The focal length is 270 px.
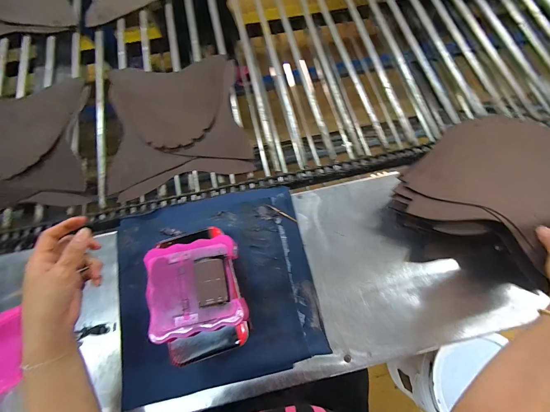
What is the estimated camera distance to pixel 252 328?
1.356 feet

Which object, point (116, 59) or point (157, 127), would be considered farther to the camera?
point (116, 59)

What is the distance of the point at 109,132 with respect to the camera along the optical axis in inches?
22.31

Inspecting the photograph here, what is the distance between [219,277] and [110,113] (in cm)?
48.5

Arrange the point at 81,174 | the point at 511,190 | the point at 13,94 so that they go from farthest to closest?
the point at 13,94 → the point at 81,174 → the point at 511,190

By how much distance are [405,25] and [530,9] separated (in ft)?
1.07

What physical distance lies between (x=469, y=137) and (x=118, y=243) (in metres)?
0.62

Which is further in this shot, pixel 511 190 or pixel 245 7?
pixel 245 7

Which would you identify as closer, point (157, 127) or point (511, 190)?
point (511, 190)

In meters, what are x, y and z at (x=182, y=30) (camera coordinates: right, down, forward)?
(-0.230, -0.435, 0.660)

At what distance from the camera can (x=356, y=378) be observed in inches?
22.19

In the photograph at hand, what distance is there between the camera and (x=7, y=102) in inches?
23.22

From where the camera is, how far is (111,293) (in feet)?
1.41

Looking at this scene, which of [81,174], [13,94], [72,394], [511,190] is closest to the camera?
[72,394]

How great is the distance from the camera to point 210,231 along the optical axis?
37.5cm

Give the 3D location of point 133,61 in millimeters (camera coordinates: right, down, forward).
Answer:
(-344, -351, 648)

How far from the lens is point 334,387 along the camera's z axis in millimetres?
545

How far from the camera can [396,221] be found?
1.557ft

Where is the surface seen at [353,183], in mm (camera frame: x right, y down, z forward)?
(145, -41, 492)

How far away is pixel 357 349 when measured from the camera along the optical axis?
41.3 cm

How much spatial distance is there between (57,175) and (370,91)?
675mm

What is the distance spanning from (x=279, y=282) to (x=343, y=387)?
0.30 metres

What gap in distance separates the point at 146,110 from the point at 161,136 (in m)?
0.07
